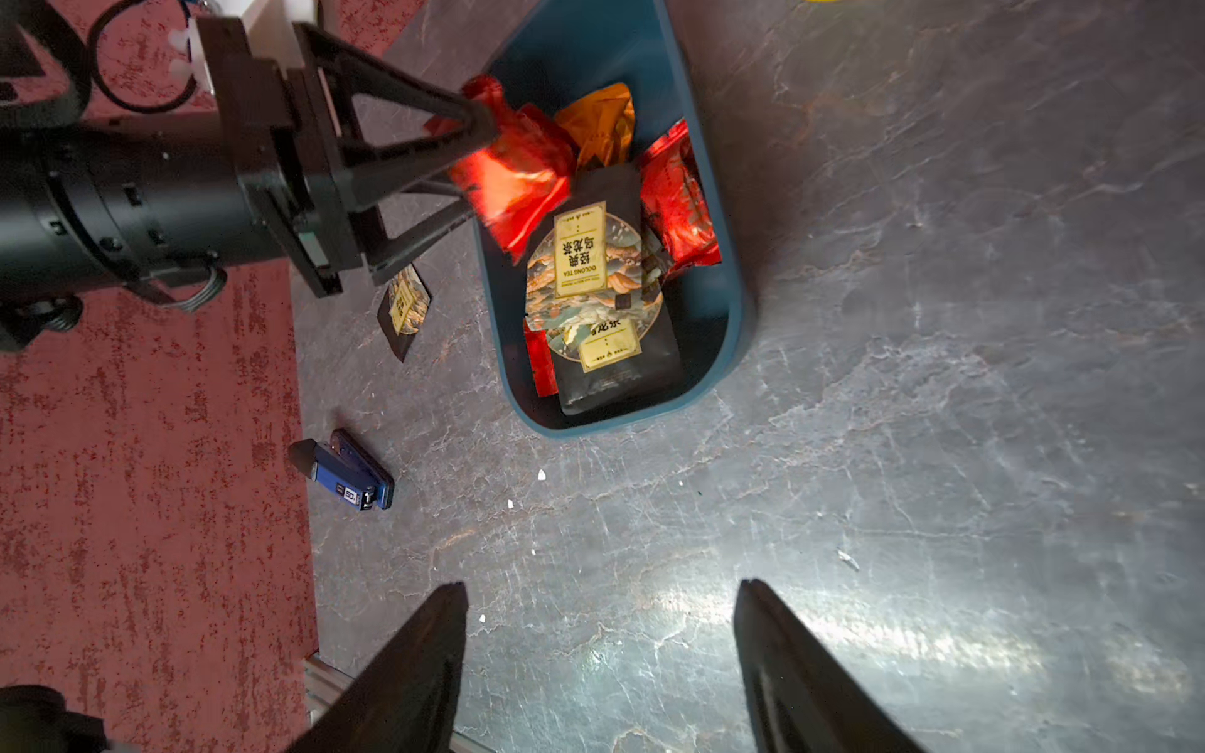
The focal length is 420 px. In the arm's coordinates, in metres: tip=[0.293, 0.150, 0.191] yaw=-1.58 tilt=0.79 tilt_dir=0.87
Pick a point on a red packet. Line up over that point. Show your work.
Red packet: at (514, 183)
Where the gripper would land: (794, 469)
Error right in the image ≈ -0.106 m
Error up in the image ≈ 0.139 m
Image right, in the arm's axes = (cos(yaw), sin(yaw)) = (cos(-1.58), sin(-1.58)) = (-0.009, -1.000)
Image up, in the arm's axes = (-sin(yaw), cos(yaw)) = (1.000, -0.009)
Move = error right × image right + error up × image up = -0.106 × (-0.009, -1.000) + 0.139 × (1.000, -0.009) = (0.140, 0.105) m
Goal = tip + move = (0.293, 0.150) + (0.140, 0.105) = (0.433, 0.255) m
Length of the move = √(0.140² + 0.105²) = 0.175 m
Already lined up (within 0.02 m)? 0.175 ≥ 0.02, so no
